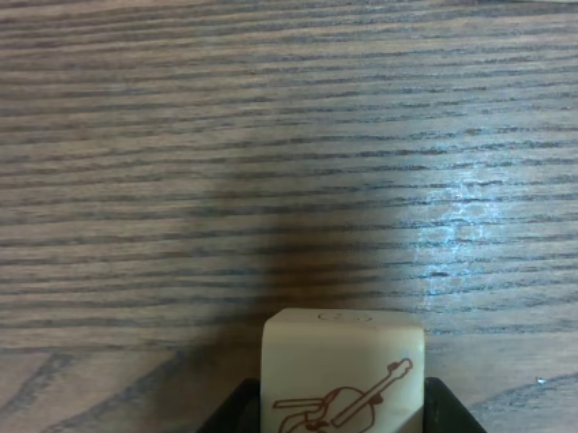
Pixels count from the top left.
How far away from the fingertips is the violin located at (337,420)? 14 millimeters.
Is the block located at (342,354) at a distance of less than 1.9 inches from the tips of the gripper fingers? Yes.
